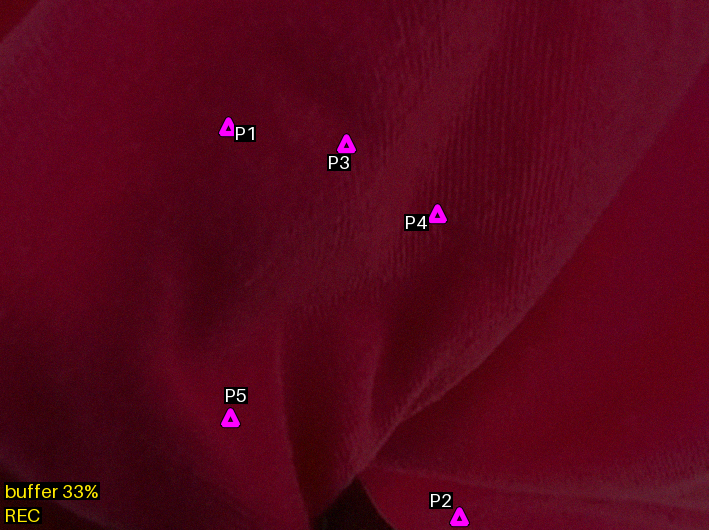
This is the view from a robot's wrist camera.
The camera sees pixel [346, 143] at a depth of 9.8 centimeters.
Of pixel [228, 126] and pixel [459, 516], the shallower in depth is pixel [228, 126].
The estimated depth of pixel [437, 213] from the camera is 11.0 centimeters.
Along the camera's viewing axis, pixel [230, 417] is 9.2 centimeters out.
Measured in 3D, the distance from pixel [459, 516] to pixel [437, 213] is 6.2 centimeters.
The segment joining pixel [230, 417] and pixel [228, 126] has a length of 2.8 centimeters.
